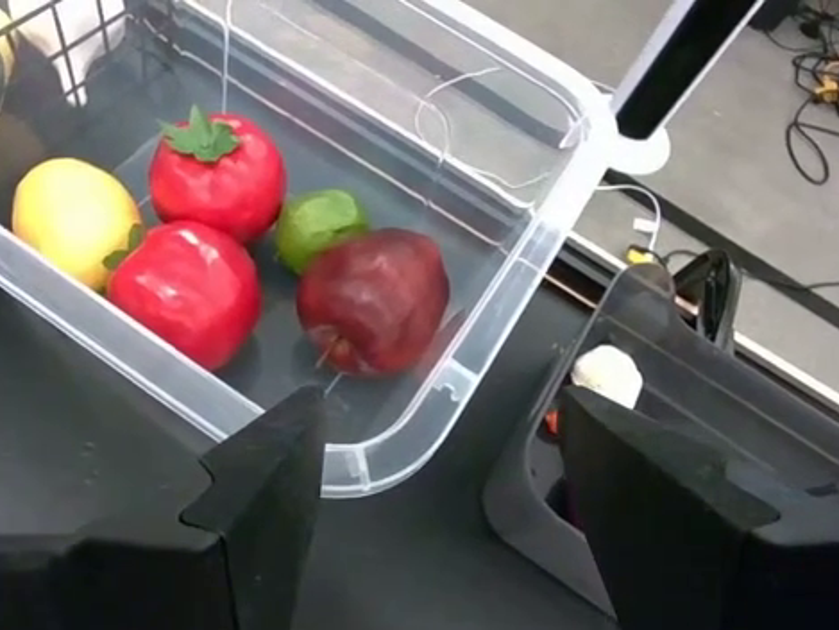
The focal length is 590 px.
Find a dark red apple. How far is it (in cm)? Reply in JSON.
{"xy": [374, 283], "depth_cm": 26.7}
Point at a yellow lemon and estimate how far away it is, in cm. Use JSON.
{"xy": [76, 215], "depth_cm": 26.4}
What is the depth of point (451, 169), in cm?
36.7
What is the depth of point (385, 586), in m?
0.27
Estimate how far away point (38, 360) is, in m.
0.29
